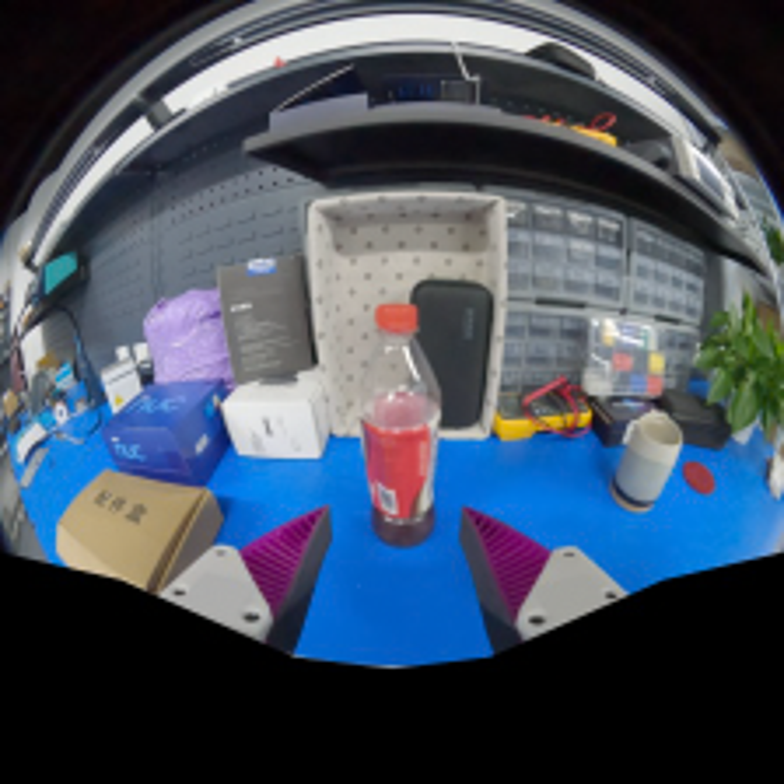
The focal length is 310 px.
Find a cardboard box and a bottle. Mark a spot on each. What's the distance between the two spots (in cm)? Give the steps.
Cardboard box: pixel (166, 530), depth ≈ 22.5 cm
Bottle: pixel (400, 404), depth ≈ 22.7 cm
Gap across the image ≈ 28.0 cm
Depth gap = 22.7 − 22.5 = 0.2 cm
Distance = √(gap across the image² + depth gap²) = √(28.0² + 0.2²) = 28.0 cm
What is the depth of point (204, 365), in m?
0.47
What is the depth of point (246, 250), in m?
0.60
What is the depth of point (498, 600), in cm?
7.0
